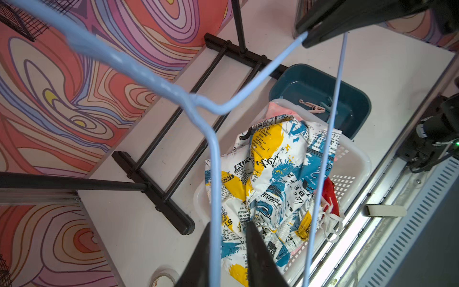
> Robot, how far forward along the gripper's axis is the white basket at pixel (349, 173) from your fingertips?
22.5 cm
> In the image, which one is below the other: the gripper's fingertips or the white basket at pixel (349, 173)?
the gripper's fingertips
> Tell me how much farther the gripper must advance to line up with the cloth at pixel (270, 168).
19.3 cm
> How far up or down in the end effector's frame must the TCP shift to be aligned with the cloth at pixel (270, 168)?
down by 9.5 cm
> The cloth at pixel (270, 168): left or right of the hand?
right
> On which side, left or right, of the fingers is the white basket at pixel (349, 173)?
right
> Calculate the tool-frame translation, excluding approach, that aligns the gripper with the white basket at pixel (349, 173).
right by 26.6 cm and down by 13.4 cm
